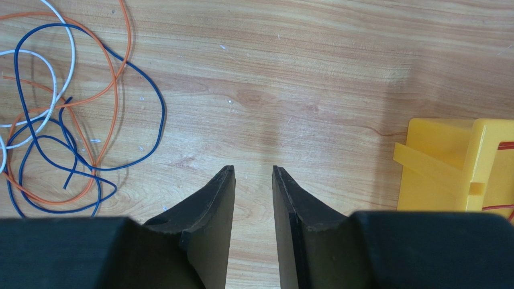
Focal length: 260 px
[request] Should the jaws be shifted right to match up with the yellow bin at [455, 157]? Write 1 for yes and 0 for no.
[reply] 1
